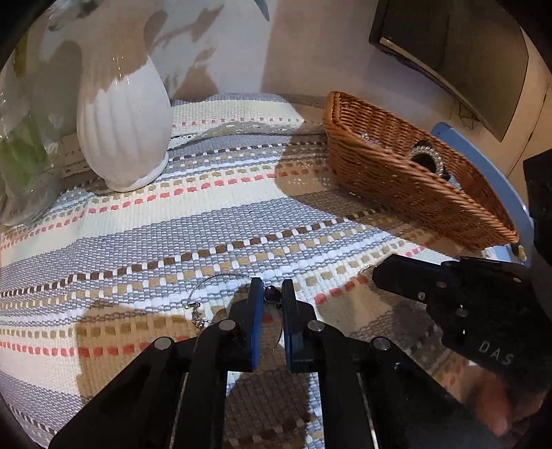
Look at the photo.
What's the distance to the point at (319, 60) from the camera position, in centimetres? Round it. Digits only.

25

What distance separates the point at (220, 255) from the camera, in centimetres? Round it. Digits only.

14

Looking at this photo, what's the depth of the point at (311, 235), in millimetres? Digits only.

164

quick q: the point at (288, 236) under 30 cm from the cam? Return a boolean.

true

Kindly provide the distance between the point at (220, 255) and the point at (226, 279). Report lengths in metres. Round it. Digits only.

0.02

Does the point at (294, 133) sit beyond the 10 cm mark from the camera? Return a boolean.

true

